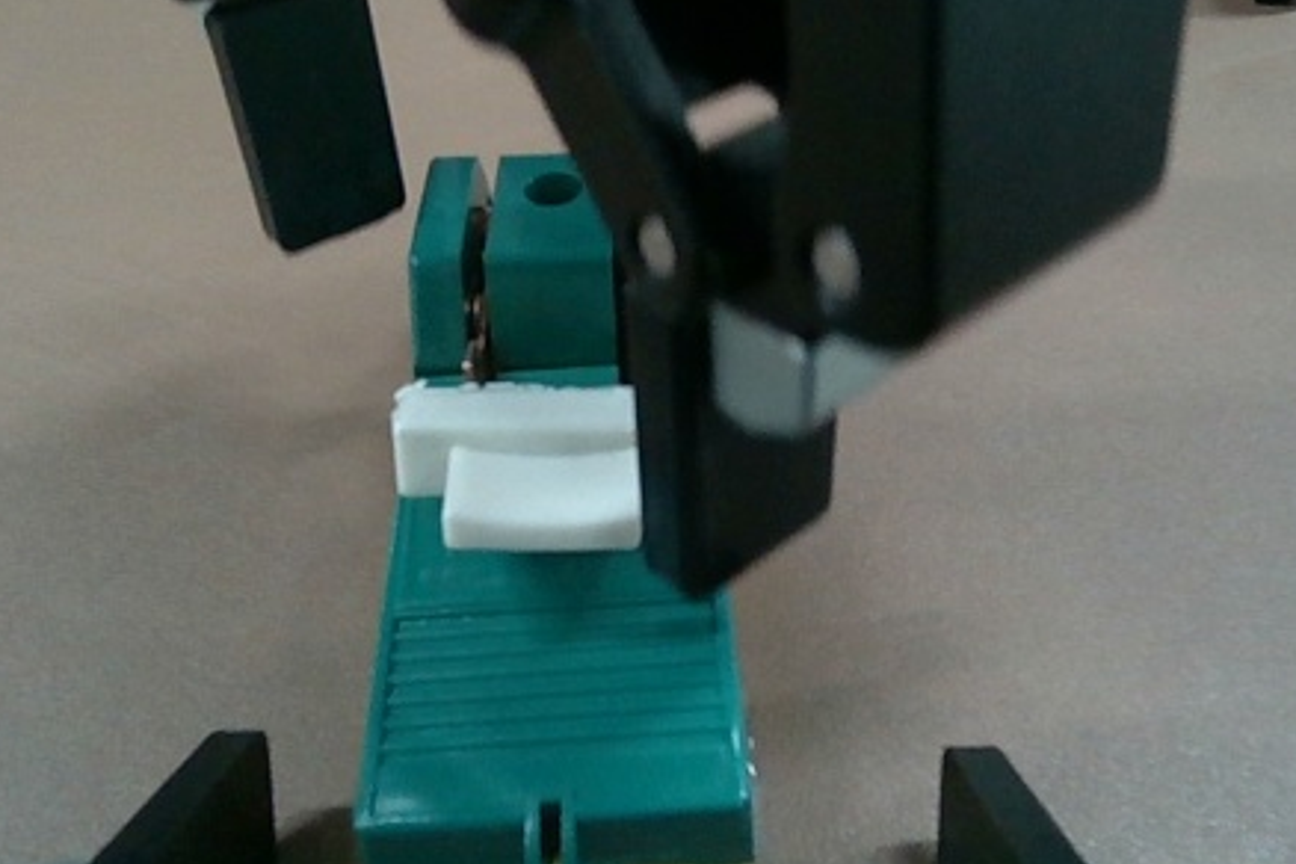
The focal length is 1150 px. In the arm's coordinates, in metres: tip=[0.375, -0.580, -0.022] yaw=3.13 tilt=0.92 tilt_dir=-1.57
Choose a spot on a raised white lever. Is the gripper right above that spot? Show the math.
Raised white lever: pixel (528, 474)
Where the gripper would land: (608, 804)
Error right in the image ≈ -0.006 m
Error up in the image ≈ 0.012 m
Image right, in the arm's axes = (cos(yaw), sin(yaw)) = (cos(3.13), sin(3.13)) = (-1.000, 0.012)
Image up, in the arm's axes = (-sin(yaw), cos(yaw)) = (-0.012, -1.000)
Move = error right × image right + error up × image up = -0.006 × (-1.000, 0.012) + 0.012 × (-0.012, -1.000) = (0.006, -0.012) m
Goal = tip + move = (0.375, -0.580) + (0.006, -0.012) = (0.381, -0.592) m
Distance to move = √(0.006² + (-0.012)²) = 0.013 m
Lined up (within 0.02 m)? 0.013 < 0.02, so yes
